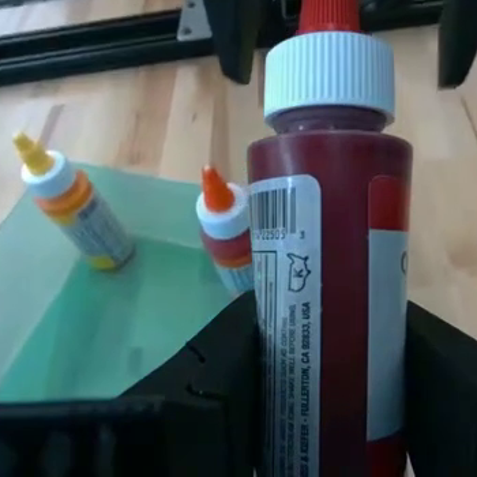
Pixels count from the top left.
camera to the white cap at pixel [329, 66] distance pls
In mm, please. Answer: ~81 millimeters
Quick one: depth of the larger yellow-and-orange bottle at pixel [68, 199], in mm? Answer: ~269 millimeters
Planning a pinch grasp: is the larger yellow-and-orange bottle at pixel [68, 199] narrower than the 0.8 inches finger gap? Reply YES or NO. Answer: NO
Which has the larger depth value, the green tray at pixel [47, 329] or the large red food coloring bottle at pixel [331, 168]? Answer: the green tray
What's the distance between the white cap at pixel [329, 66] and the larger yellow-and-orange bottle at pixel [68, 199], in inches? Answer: ~9.3 inches
